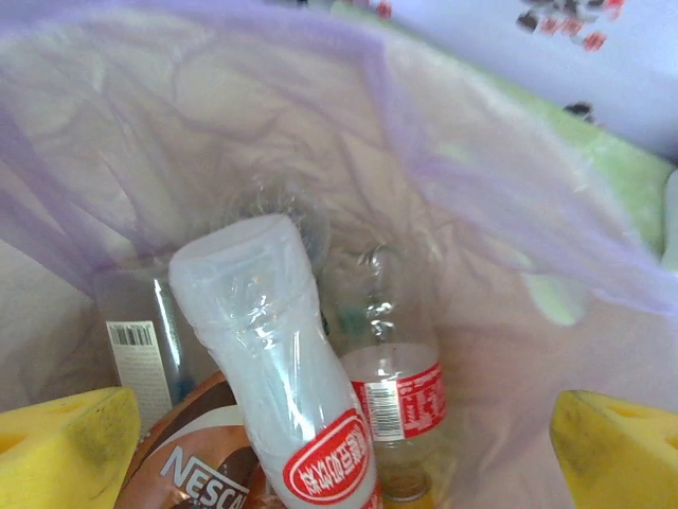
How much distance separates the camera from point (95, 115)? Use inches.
About 5.5 inches

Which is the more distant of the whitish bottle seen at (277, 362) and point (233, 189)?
Point (233, 189)

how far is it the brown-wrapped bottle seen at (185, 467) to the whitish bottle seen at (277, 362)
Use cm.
About 6.9 centimeters

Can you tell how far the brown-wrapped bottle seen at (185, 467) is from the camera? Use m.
About 0.177 meters

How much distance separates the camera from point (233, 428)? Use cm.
About 19.0 centimeters

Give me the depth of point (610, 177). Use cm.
About 51.0 centimeters

